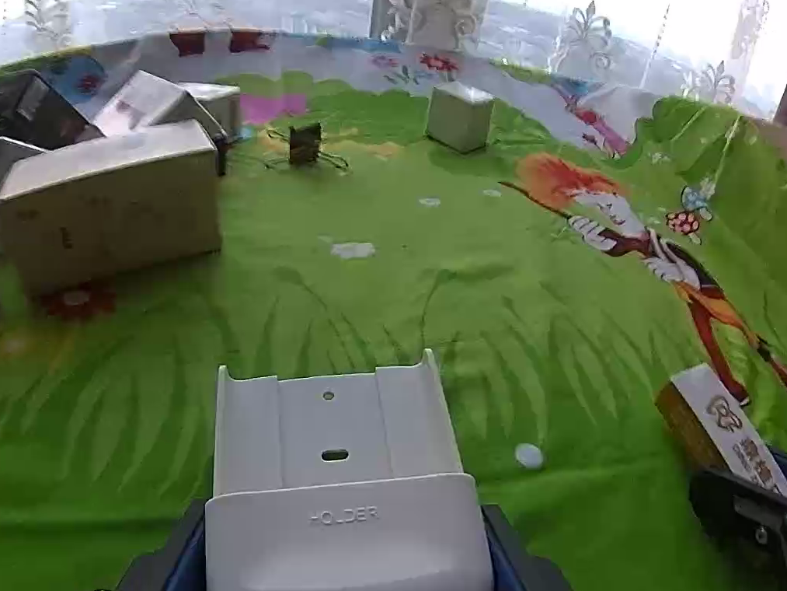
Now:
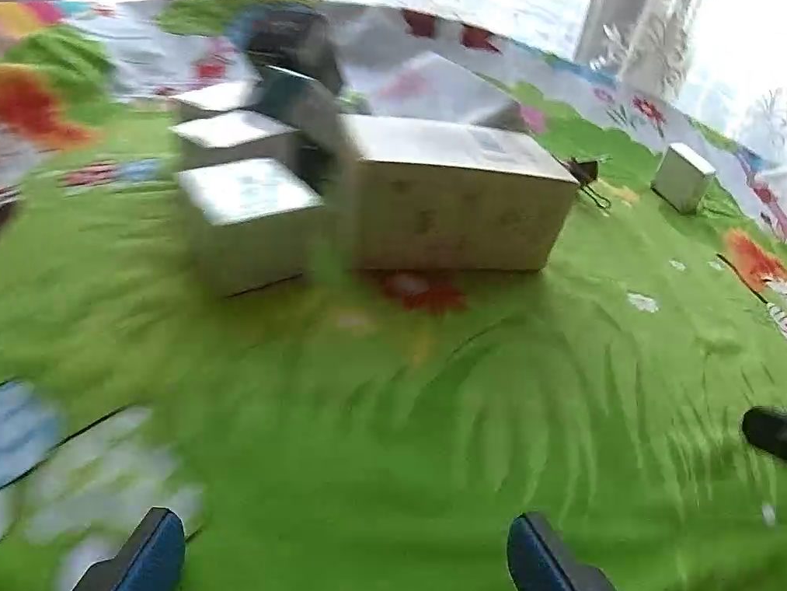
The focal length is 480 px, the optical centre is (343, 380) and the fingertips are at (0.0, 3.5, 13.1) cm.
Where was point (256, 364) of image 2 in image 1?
out of view
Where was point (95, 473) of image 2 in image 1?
out of view
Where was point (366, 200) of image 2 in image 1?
[6, 235]
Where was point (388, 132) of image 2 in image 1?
[44, 165]
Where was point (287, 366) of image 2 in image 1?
out of view
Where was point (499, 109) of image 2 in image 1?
[170, 105]
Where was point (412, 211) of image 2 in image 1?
[48, 232]
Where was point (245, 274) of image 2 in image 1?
out of view
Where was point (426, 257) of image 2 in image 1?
[84, 269]
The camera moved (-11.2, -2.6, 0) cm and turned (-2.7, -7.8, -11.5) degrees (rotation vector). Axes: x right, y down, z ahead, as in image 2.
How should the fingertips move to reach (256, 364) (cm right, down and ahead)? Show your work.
Match in image 1: out of view, so can't triangulate
Depth ≈ 16.5 cm
Right of the camera = (x − centre x) × depth / focal length = (256 − 343) × 16.5 / 480 = -3.0 cm
Down from the camera = (y − centre y) × depth / focal length = (364 − 380) × 16.5 / 480 = -0.6 cm
From the fingertips = (right, down, depth) − fingertips = (-3.0, -0.6, 16.5) − (0.0, 3.5, 13.1) = (-3.0, -4.1, 3.4) cm
Is that point where the fingertips would close? no
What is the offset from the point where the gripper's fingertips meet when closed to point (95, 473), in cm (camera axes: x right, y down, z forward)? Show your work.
Match in image 1: out of view, so can't triangulate
Depth ≈ 13.2 cm
Right of the camera ≈ -7.6 cm
Down from the camera ≈ 2.9 cm
From the fingertips = (right, down, depth) − fingertips = (-7.6, 2.9, 13.2) − (0.0, 3.5, 13.1) = (-7.6, -0.6, 0.1) cm
Is that point where the fingertips would close? no
